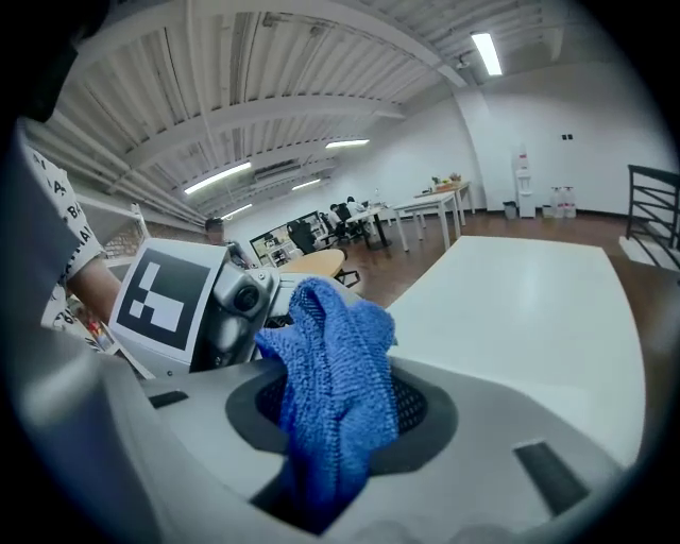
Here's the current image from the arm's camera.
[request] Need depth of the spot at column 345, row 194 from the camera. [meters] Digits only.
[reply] 5.22
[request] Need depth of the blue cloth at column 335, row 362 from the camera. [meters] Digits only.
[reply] 0.06
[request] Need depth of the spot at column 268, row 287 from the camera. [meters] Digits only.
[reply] 0.12
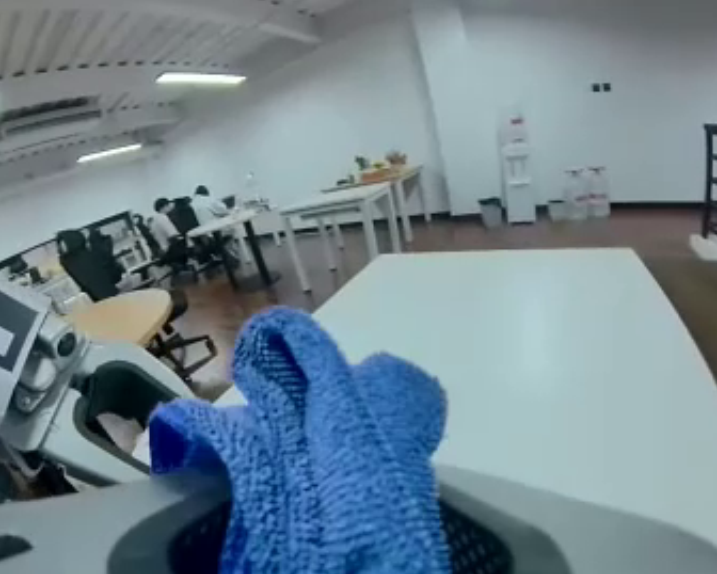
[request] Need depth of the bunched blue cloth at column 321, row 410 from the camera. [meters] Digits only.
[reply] 0.07
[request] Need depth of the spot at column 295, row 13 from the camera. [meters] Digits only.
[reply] 3.27
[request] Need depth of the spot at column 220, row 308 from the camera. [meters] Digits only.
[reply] 3.02
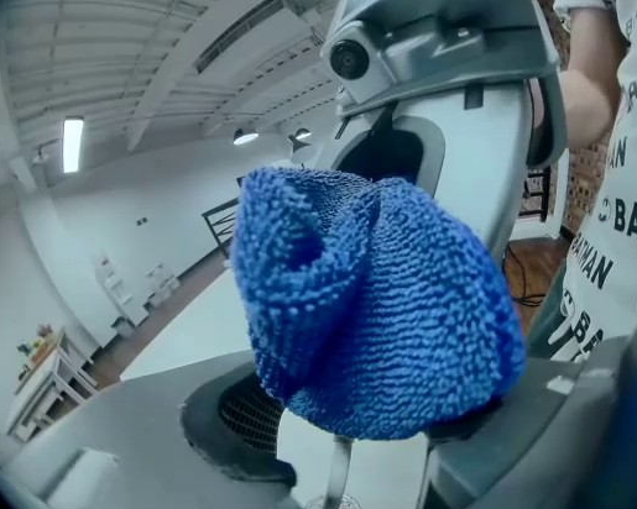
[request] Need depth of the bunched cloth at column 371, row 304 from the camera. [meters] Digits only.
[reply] 0.05
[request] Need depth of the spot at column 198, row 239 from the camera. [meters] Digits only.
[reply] 3.37
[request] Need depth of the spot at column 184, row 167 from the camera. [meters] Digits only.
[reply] 2.92
